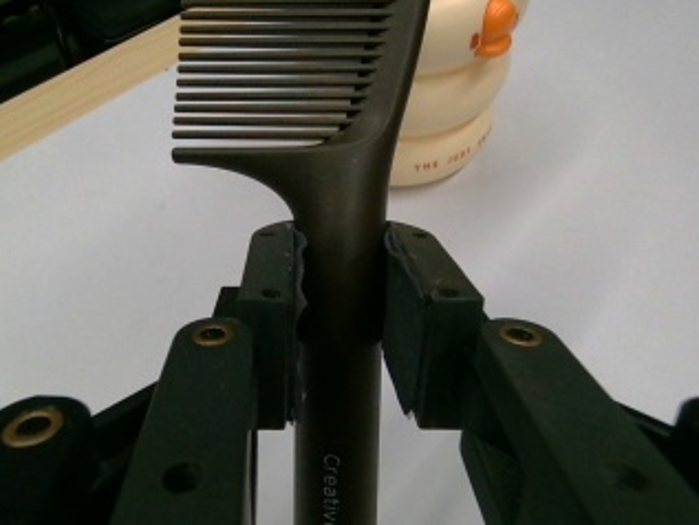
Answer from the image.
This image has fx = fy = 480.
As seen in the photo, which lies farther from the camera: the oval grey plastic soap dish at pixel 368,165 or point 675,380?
This image doesn't seem to have an oval grey plastic soap dish in it.
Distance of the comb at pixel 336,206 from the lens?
9.7 cm, roughly.
